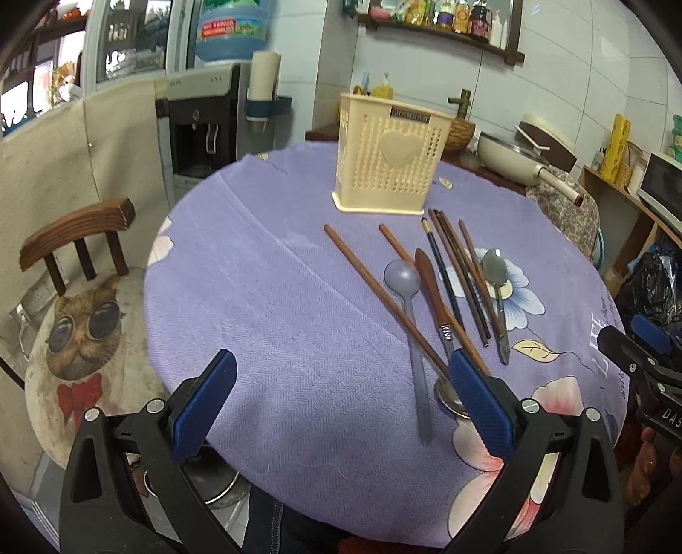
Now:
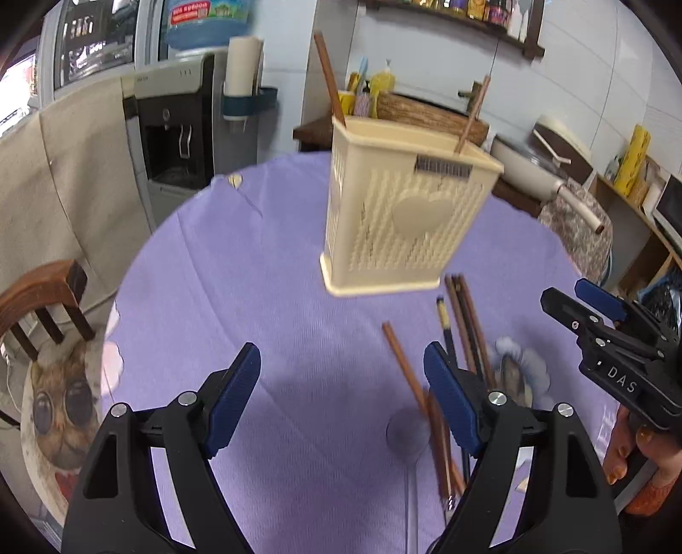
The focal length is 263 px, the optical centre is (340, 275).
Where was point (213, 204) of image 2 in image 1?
[247, 167]
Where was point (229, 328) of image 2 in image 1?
[265, 223]
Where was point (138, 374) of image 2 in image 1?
[187, 249]
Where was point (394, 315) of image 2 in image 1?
[388, 222]
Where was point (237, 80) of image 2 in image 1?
[259, 87]
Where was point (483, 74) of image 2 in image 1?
[470, 83]
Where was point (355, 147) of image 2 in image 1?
[354, 101]
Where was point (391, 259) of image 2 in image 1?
[382, 182]
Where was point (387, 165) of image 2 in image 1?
[373, 112]
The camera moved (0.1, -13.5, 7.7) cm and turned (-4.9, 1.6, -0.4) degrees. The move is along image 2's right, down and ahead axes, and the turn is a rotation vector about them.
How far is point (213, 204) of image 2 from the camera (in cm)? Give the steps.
Same point in image 1: (247, 167)
Lens distortion: too large to triangulate
Estimated depth ≈ 33.5 cm
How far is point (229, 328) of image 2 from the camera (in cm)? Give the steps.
Same point in image 1: (265, 223)
Lens distortion: too large to triangulate
Estimated depth ≈ 21.4 cm
